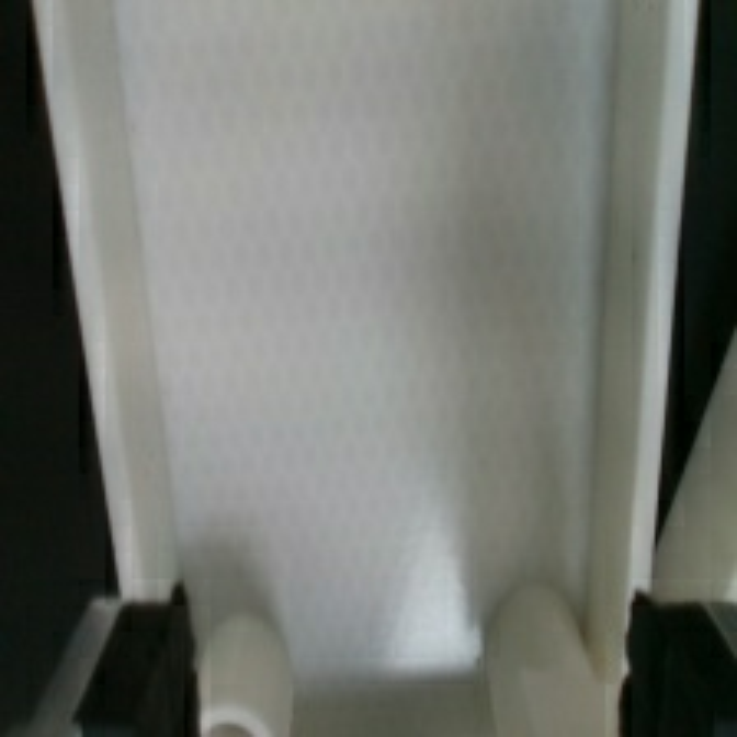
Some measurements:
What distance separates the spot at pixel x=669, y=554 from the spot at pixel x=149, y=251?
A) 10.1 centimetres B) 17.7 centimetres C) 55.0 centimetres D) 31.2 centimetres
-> B)
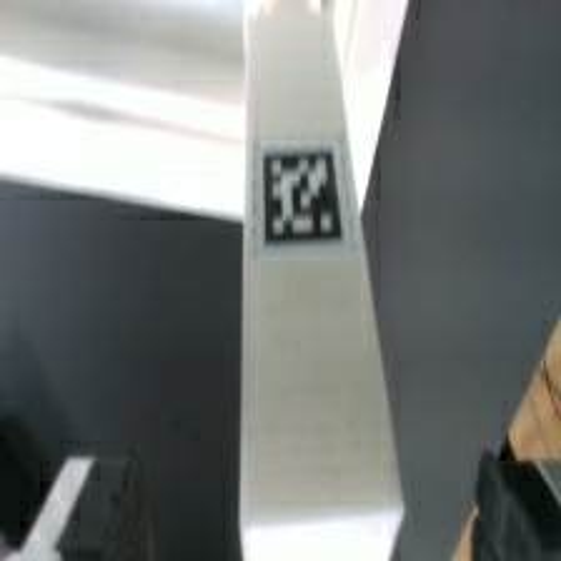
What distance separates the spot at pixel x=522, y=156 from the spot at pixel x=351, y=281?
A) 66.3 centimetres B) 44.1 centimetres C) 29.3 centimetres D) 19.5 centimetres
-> D)
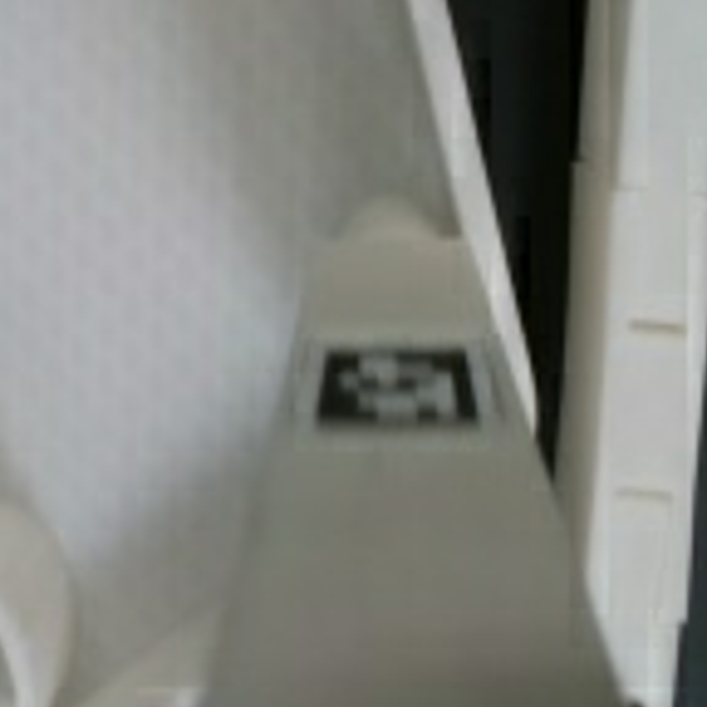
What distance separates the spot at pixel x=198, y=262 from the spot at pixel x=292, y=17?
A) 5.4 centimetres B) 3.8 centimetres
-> B)
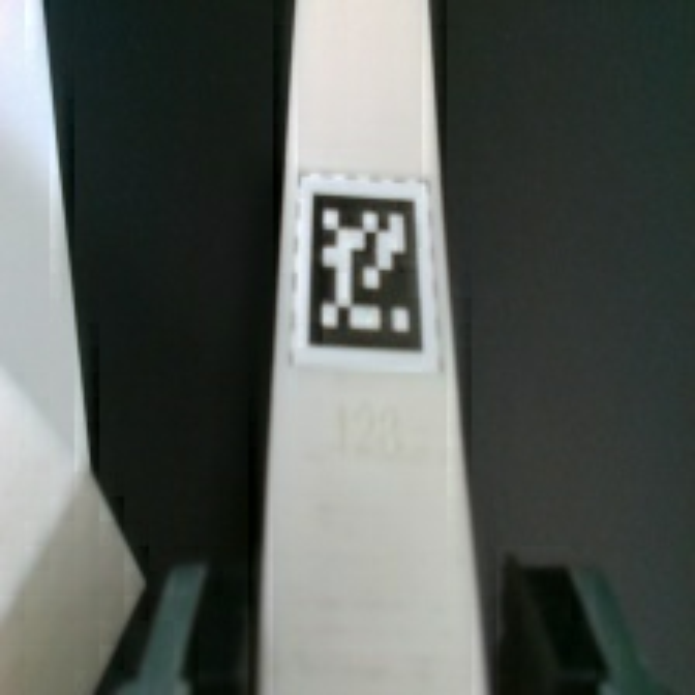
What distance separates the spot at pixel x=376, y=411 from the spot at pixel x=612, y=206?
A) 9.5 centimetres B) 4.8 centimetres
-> A)
